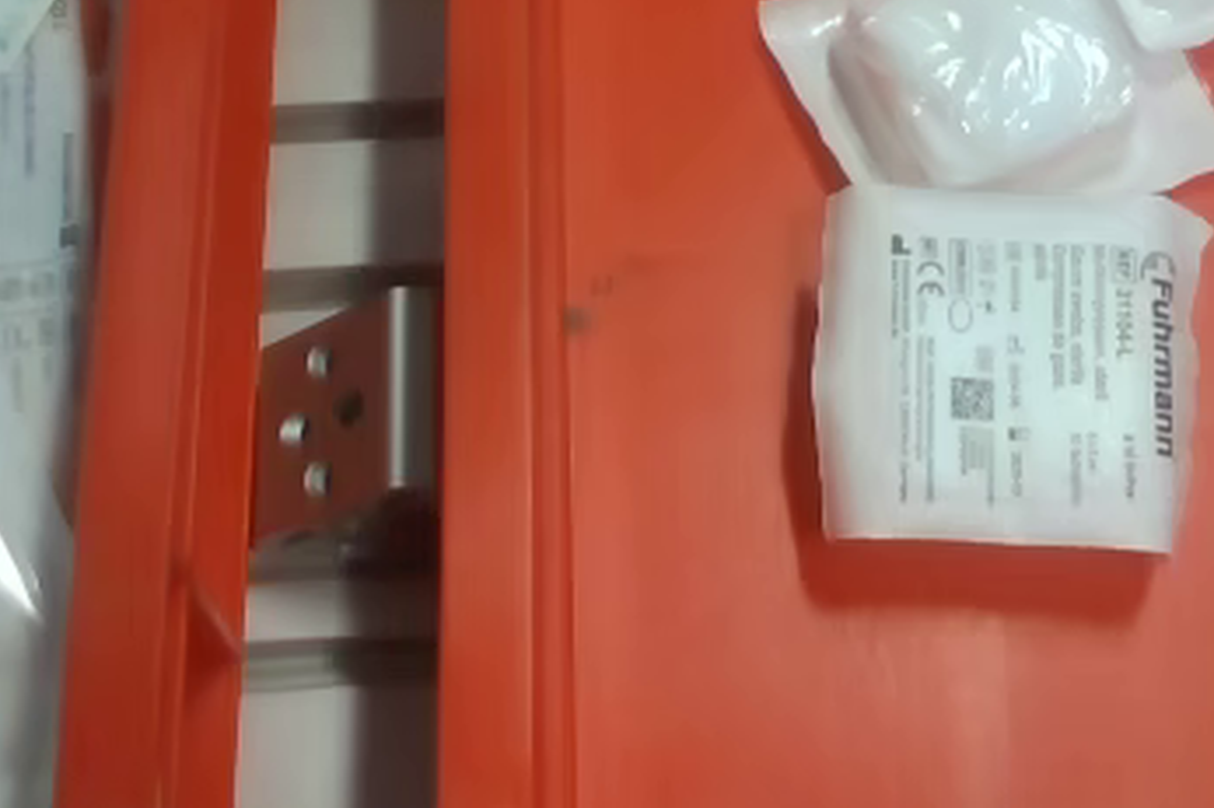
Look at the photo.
- To grasp the white printed bandage pouch at (1005, 341), what opening width is needed?
a: 0.073 m
b: 0.151 m
- a
